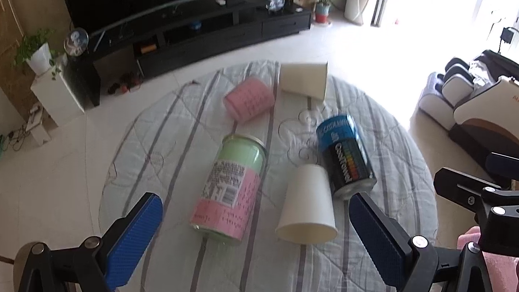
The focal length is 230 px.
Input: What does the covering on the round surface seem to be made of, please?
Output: Quilted fabric
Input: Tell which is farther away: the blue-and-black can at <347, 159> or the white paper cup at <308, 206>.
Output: Farther: the blue-and-black can
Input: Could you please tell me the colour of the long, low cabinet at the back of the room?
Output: Black
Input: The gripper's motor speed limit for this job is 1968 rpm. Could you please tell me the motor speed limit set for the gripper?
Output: 1968 rpm
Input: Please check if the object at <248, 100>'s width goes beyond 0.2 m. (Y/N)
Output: N
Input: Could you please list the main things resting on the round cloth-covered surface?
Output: Paper cups, a can, a green-and-pink container, a pink cup-like object
